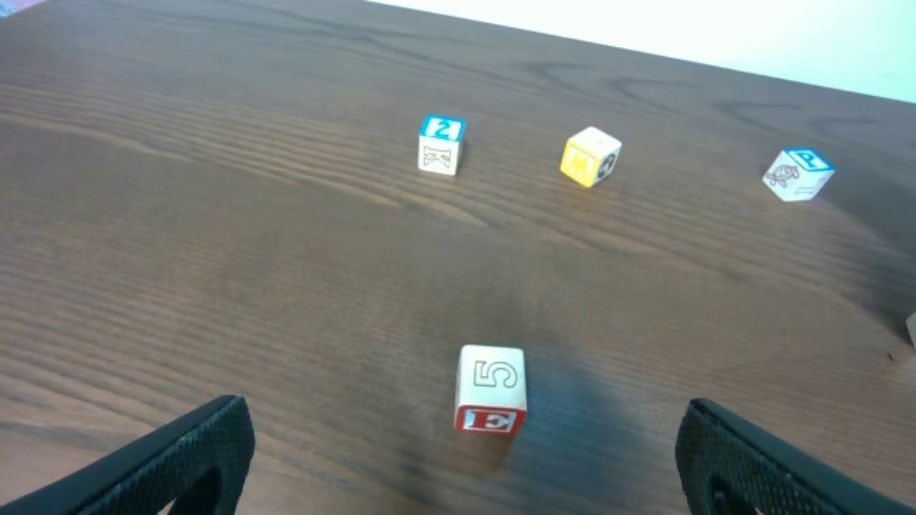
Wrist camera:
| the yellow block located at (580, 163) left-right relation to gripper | right |
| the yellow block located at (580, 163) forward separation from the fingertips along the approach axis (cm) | 27.5 |
